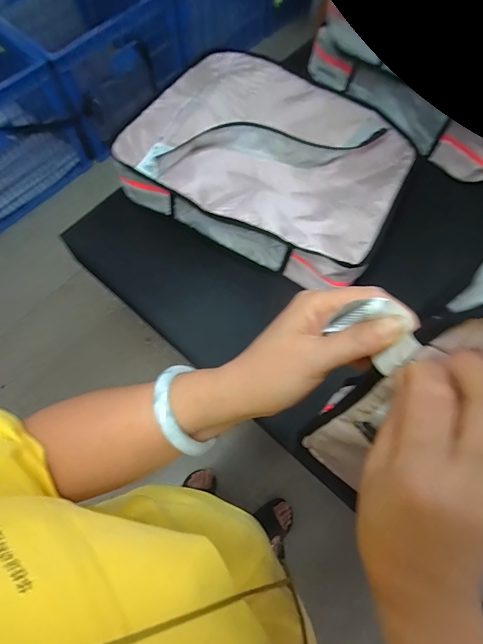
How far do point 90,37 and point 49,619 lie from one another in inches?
68.57

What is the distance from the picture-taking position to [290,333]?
0.235 m

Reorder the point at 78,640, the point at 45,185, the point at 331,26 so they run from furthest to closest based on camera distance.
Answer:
the point at 45,185
the point at 331,26
the point at 78,640

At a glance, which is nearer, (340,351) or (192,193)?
(340,351)

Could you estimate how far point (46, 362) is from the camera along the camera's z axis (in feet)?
4.622

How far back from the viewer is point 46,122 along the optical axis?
4.755ft

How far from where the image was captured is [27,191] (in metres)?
1.640

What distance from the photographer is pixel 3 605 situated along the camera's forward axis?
0.159m

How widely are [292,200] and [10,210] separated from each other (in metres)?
1.502

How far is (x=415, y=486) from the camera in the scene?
0.160 metres

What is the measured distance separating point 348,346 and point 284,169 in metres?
0.538

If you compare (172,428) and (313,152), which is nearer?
(172,428)

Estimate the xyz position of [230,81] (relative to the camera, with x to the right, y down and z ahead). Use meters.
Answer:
(-0.021, -0.468, 0.697)

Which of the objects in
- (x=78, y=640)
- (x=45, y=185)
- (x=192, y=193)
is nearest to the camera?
(x=78, y=640)

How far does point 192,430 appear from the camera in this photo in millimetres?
267

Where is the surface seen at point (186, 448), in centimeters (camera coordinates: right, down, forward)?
(-4.1, 9.5, 26.9)

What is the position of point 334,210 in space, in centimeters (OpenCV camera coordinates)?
(16.3, -19.5, 62.8)

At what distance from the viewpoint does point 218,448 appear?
127.8 centimetres

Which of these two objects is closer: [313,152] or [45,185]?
[313,152]

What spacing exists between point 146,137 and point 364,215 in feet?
1.347

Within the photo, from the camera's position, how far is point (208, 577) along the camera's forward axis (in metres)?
0.218

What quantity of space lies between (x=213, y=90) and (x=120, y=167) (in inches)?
9.24

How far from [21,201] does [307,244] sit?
1.591 metres
